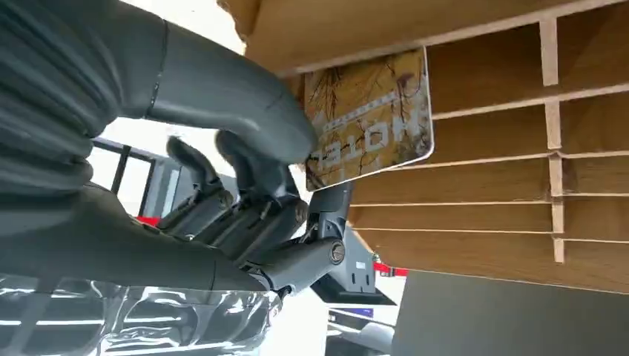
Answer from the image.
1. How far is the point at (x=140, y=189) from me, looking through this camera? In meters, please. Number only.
3.18
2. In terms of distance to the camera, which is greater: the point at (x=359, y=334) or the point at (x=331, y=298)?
point at (x=359, y=334)
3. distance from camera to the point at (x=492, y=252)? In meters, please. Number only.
0.19
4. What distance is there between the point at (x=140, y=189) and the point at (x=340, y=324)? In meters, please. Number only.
7.57
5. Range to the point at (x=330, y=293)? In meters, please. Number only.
1.43
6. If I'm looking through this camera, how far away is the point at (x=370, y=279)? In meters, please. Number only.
1.58
